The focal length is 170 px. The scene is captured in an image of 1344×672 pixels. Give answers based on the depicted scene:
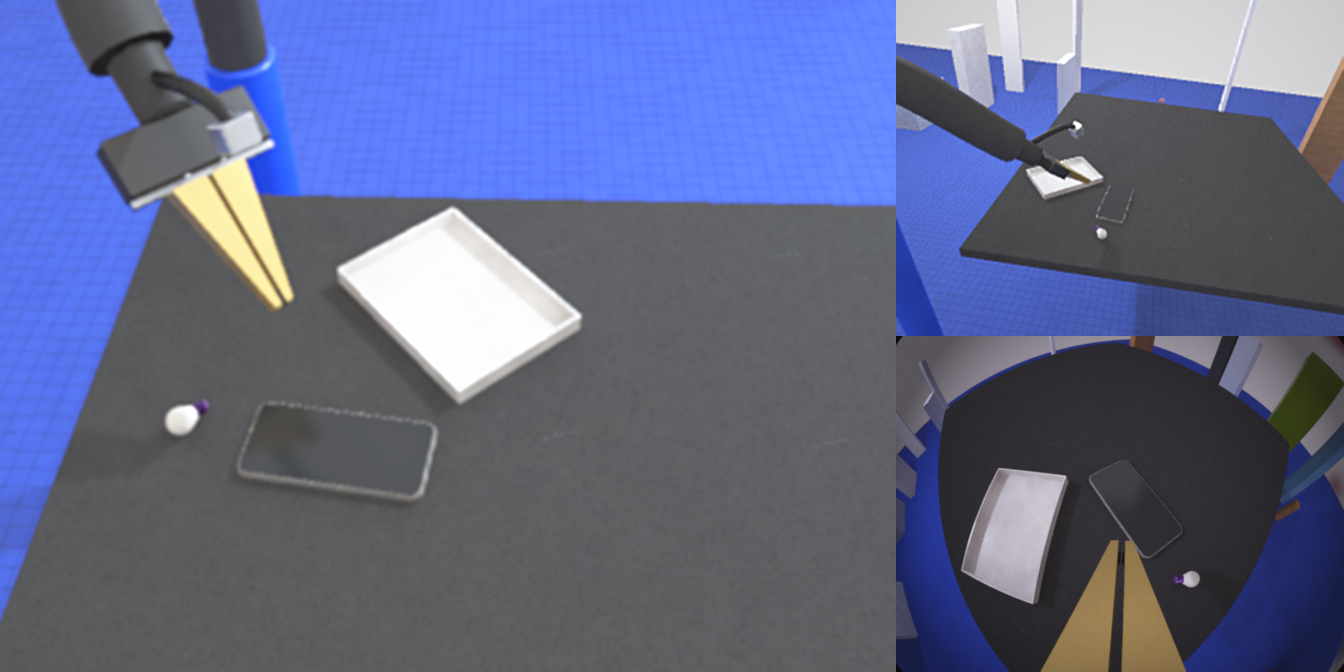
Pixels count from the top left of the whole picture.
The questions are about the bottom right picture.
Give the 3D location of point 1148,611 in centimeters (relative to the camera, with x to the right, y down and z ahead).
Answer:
(1.5, 5.4, 7.4)

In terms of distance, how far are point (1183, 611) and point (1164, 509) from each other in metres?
0.158

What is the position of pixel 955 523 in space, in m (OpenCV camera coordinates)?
(-0.322, 0.038, 0.221)

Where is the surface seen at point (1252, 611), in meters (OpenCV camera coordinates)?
(0.995, 0.806, 0.824)

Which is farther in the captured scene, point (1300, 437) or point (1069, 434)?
point (1300, 437)

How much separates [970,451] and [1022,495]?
24.0 centimetres

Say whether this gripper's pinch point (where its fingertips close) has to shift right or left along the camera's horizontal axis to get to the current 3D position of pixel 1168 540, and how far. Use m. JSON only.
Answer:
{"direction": "right", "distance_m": 0.069}

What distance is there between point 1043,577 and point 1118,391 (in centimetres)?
48.9

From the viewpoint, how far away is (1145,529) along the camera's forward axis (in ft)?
0.789

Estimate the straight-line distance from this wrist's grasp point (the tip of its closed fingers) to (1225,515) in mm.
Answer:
232

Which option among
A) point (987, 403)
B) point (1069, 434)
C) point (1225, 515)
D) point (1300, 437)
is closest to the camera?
point (1225, 515)

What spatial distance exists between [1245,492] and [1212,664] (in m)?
1.218

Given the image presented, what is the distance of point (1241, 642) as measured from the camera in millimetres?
721

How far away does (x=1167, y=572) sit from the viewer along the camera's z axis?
0.731 feet

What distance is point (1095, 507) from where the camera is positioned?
0.259 m

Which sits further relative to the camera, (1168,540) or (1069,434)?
(1069,434)

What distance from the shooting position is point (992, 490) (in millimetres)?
248

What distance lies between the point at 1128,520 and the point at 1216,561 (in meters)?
0.159

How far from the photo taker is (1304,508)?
4.231 ft

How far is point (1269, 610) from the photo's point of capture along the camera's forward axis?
0.814m

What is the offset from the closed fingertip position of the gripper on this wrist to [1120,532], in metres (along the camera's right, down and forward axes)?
(0.000, 0.006, 0.108)

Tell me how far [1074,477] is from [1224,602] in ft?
1.054

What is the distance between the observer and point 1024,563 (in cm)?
20.9

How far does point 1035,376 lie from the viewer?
47.5 cm

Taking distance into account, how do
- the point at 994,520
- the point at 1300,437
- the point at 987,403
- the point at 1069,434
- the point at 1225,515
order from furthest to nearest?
the point at 1300,437 → the point at 987,403 → the point at 1069,434 → the point at 1225,515 → the point at 994,520

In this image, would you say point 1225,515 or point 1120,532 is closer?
point 1120,532
